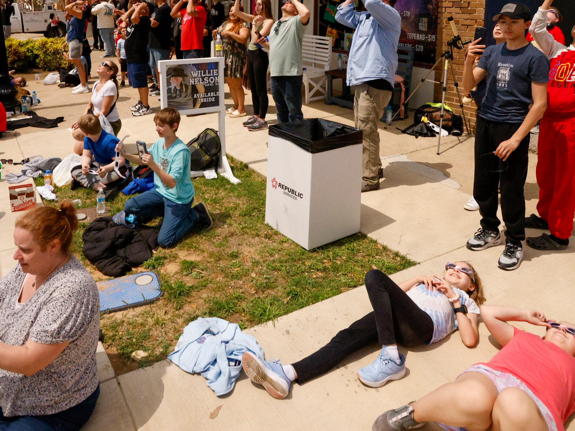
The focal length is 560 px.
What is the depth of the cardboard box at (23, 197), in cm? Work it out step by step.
Opposite edges: (22, 183), (22, 211)
Actual span ≈ 26.9 cm
Span in the image = 211 - 183 = 28 px
Depth = focal length · actual span / span in the image = 560 · 26.9 / 28 = 538.0 cm
